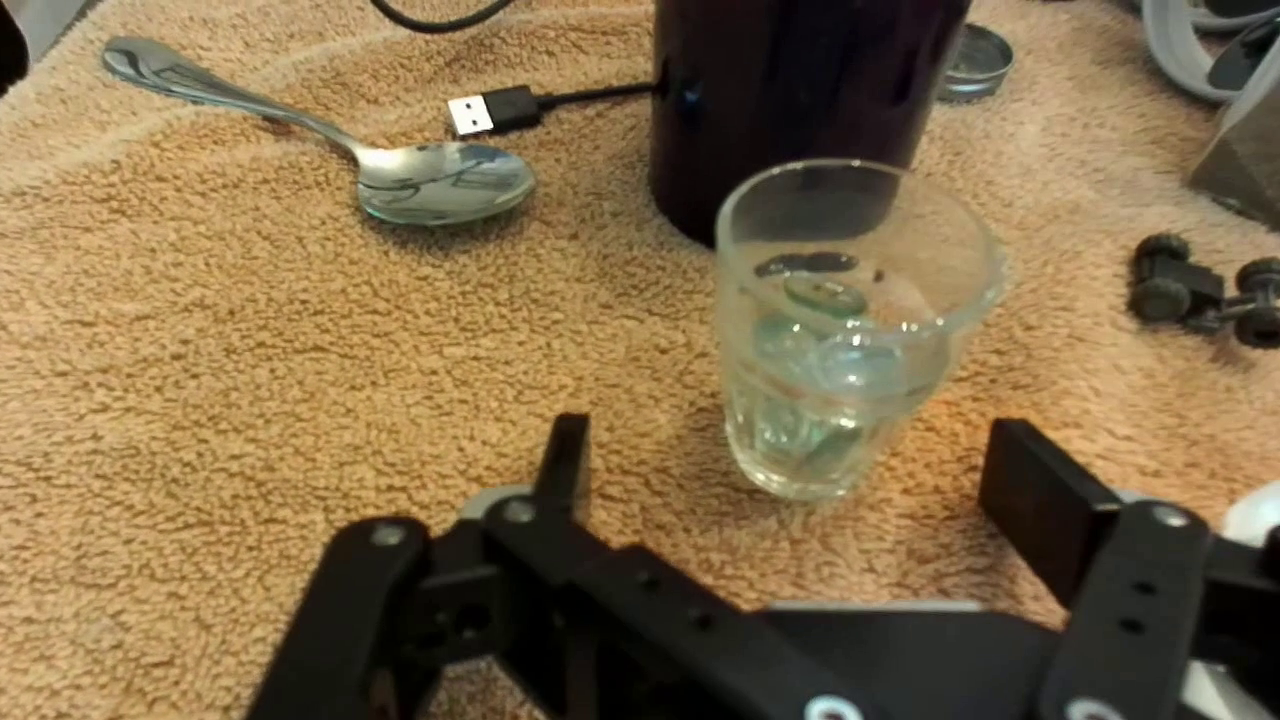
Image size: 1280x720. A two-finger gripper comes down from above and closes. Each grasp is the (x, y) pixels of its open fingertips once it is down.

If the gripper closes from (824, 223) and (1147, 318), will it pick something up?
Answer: No

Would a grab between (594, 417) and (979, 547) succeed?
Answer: No

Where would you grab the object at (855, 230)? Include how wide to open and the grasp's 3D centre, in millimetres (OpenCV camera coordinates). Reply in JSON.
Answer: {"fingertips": [[660, 292], [1002, 399]], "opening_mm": 74, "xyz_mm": [38, -4, 156]}

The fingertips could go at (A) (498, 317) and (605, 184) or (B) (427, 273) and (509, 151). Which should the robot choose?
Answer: B

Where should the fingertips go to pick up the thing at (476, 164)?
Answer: [[328, 248], [460, 136]]

